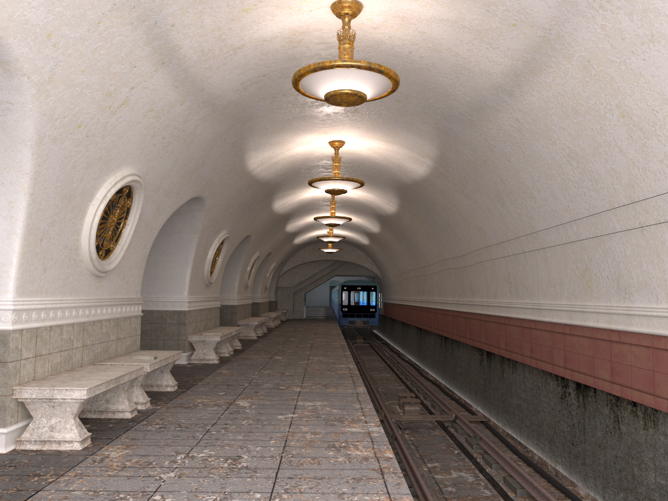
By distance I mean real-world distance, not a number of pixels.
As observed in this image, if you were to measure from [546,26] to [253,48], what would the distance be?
2864 millimetres

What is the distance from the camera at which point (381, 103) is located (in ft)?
26.4

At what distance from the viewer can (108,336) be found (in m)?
6.82

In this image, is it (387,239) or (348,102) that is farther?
(387,239)

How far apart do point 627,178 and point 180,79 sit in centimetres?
439

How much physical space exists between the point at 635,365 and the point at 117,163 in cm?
557

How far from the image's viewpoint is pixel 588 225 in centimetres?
635

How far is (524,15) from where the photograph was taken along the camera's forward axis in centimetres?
483

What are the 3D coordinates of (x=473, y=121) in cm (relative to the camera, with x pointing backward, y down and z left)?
(-728, -163, -176)

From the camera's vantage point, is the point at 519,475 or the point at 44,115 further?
the point at 519,475

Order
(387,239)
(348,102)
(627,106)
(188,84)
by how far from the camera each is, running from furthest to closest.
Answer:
(387,239) > (188,84) > (348,102) > (627,106)

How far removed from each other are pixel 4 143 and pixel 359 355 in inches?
755

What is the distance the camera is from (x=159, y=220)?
8068 mm

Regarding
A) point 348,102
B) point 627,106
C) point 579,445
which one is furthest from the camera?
point 579,445

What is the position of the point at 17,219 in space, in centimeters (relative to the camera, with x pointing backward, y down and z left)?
(-472, -25, 258)

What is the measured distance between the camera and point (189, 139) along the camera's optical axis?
7220 millimetres

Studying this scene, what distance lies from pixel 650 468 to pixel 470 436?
170 inches

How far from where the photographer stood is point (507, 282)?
9.52 meters

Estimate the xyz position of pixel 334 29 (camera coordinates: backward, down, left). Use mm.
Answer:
(-5927, -2262, -10)

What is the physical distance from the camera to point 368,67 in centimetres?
495

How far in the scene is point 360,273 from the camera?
31834 millimetres

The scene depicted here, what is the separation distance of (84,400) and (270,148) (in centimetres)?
587

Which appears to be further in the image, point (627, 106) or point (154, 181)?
point (154, 181)
